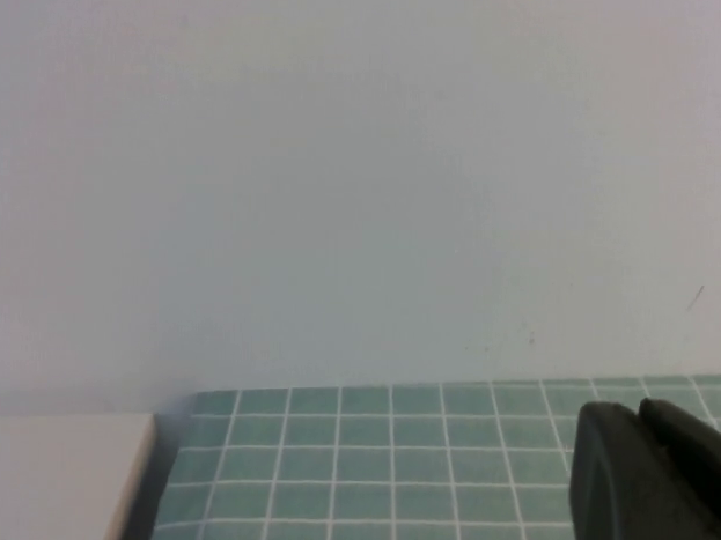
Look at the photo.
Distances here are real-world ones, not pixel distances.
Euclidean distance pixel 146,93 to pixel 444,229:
259mm
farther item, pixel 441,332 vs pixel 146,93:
Pixel 441,332
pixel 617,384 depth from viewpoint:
683mm
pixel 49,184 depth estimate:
563mm
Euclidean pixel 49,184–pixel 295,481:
314mm
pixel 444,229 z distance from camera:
597mm
